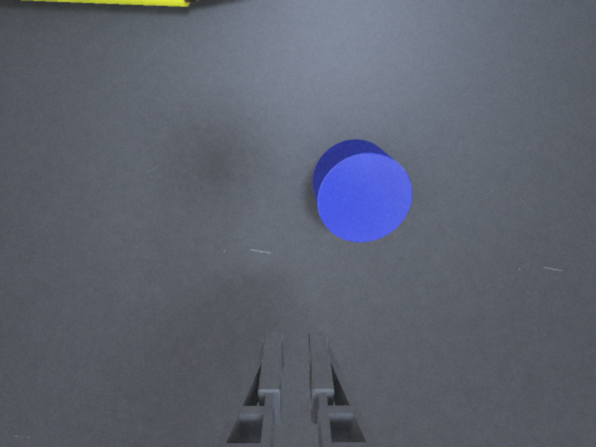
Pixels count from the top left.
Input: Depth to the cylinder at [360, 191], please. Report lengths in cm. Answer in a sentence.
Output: The cylinder at [360, 191] has a depth from the camera of 14.7 cm.
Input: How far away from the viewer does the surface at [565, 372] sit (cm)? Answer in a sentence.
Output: In camera coordinates, the surface at [565, 372] has a depth of 24.6 cm.
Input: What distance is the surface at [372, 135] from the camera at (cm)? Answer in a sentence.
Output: The distance from the camera to the surface at [372, 135] is 16.9 cm.
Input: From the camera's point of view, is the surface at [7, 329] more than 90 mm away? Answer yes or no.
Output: yes
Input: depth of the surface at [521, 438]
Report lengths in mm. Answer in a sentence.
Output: The estimated depth of the surface at [521, 438] from the camera is 279 mm.
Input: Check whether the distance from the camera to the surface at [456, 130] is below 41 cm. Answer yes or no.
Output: yes
